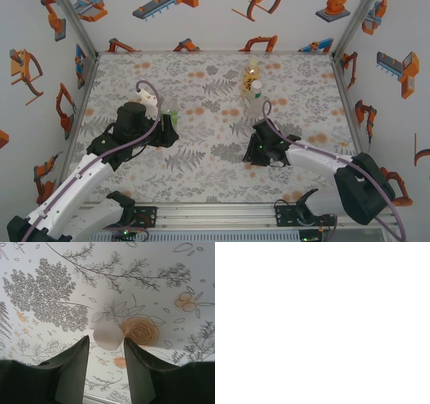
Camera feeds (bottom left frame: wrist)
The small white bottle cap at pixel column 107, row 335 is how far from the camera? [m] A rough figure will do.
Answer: 0.14 m
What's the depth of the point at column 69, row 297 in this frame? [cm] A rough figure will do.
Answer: 15 cm
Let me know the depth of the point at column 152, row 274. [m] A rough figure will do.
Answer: 0.11 m
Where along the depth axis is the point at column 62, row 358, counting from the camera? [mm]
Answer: 86 mm
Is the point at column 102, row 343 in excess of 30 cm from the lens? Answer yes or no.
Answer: no
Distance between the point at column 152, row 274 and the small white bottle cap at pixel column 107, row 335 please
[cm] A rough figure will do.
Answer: 7 cm
